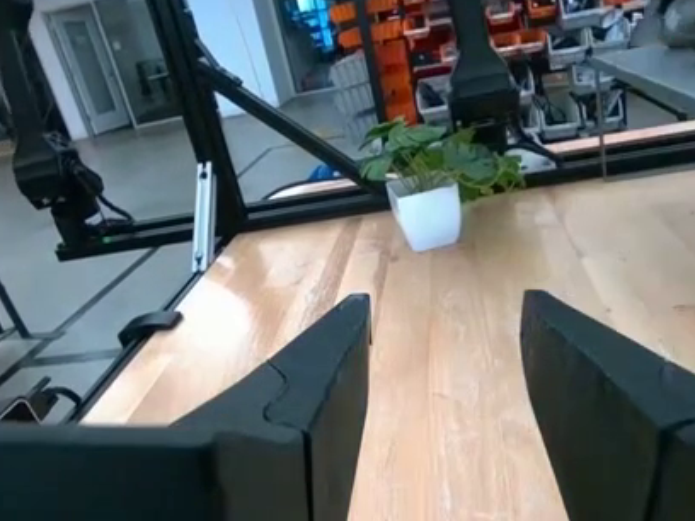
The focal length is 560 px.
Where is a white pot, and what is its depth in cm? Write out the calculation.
Pixel: (425, 210)
Edges: (396, 216), (460, 216)
Span in the image = 460 - 396 = 64 px
True span ≈ 6.6 cm
Depth = focal length · true span / span in the image = 560 · 6.6 / 64 = 57.8 cm
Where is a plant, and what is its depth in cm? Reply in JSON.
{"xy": [436, 159], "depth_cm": 55.8}
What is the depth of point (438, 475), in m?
0.30
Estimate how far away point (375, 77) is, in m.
2.52
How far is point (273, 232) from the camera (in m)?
0.72
